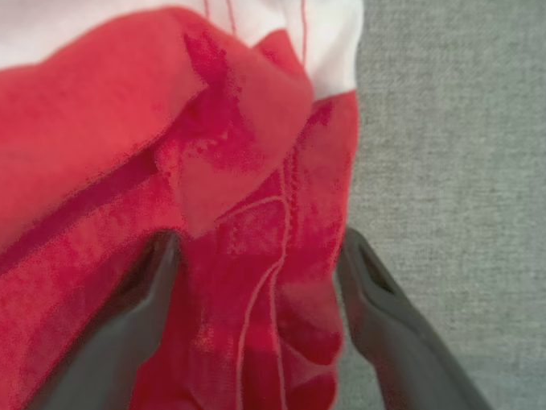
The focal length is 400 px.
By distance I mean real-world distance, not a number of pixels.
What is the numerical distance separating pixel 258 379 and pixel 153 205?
50mm

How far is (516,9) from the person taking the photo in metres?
0.100

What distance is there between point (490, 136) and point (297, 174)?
49 millimetres

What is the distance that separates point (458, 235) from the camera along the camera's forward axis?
104mm

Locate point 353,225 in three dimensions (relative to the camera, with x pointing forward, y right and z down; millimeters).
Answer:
(100, 20, 5)

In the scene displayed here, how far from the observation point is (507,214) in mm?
105

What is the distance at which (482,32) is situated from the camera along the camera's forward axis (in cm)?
9.9

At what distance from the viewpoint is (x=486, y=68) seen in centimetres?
10.0

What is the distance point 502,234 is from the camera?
0.345 feet

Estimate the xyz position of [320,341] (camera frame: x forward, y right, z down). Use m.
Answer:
(0.102, 0.012, 0.035)

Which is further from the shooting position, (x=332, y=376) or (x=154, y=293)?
(x=332, y=376)

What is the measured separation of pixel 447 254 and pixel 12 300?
0.107 metres

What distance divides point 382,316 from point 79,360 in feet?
0.186

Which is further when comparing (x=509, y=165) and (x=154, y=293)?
(x=509, y=165)

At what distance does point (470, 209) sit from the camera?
0.103 m

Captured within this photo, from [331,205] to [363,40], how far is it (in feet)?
0.130

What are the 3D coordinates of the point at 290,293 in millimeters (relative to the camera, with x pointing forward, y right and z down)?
(98, 4, 22)

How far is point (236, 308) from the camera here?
9.5 cm

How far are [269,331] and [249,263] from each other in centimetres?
1.8

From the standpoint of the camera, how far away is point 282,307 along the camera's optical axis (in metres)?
0.098
